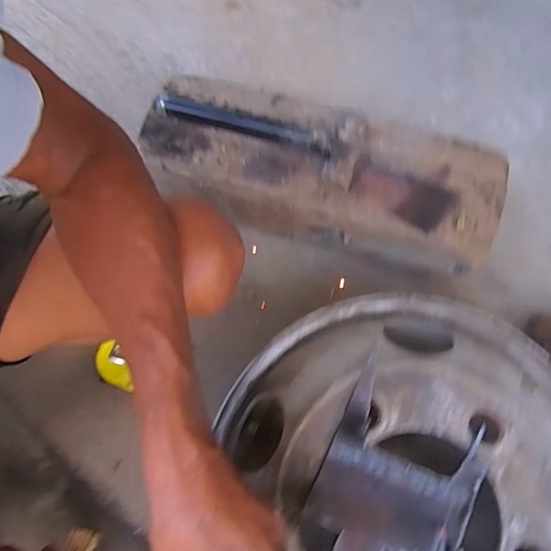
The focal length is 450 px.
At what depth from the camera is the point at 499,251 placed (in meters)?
0.730

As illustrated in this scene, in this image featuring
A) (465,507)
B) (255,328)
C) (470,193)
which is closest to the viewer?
(465,507)

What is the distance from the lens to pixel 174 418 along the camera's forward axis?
0.932ft

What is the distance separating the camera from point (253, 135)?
0.600 m

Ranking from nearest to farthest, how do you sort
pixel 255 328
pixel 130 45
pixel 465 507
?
pixel 465 507 < pixel 255 328 < pixel 130 45

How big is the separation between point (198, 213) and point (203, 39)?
0.602 metres

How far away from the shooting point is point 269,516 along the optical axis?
0.301 metres

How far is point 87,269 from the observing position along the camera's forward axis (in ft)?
1.062

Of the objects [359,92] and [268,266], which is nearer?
[268,266]

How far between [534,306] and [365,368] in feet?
1.278

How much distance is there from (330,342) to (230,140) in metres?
0.302

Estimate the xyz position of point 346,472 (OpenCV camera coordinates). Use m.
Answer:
(0.068, 0.190, 0.434)

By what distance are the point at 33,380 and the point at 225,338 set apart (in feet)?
0.920

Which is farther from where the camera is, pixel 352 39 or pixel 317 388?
pixel 352 39

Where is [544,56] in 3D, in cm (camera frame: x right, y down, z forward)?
(48.4, -39.3, 81.5)

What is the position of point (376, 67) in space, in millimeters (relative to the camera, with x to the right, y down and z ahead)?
(190, -388, 846)

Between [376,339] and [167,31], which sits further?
[167,31]

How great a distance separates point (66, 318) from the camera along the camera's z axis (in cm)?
39.8

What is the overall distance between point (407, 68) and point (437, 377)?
61.7cm

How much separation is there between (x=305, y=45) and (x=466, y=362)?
675 millimetres

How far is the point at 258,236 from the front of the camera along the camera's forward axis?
0.713 m

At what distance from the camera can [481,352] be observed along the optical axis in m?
0.486

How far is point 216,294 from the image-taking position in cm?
39.4
